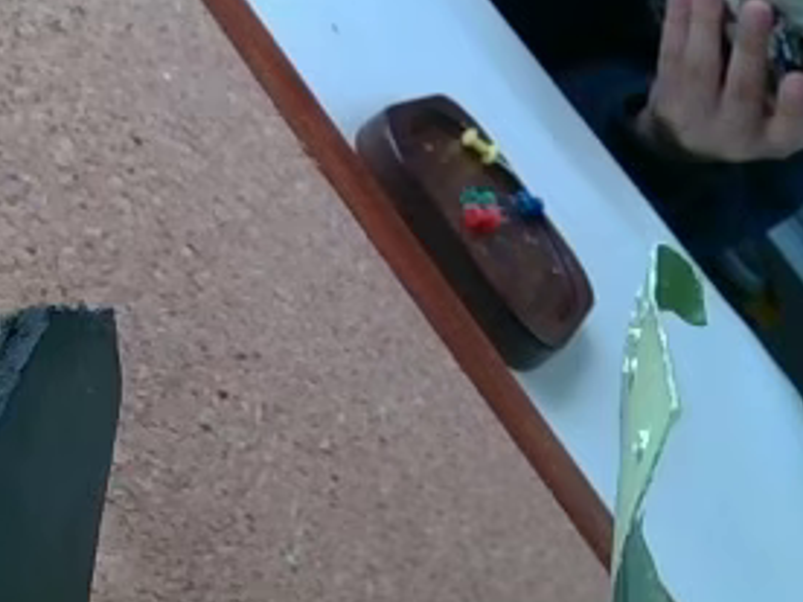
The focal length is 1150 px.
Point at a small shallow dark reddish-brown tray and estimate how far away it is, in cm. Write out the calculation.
Position in the image: (519, 277)
Endpoints: (394, 106), (565, 341)
Apparent size = √((565 - 394)² + (341 - 106)²) = 291 px
Actual size ≈ 8.8 cm
Depth = focal length · actual size / apparent size = 1150 · 8.8 / 291 = 34.8 cm
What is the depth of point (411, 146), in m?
0.338
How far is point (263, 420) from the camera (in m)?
0.200
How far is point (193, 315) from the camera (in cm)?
20.2
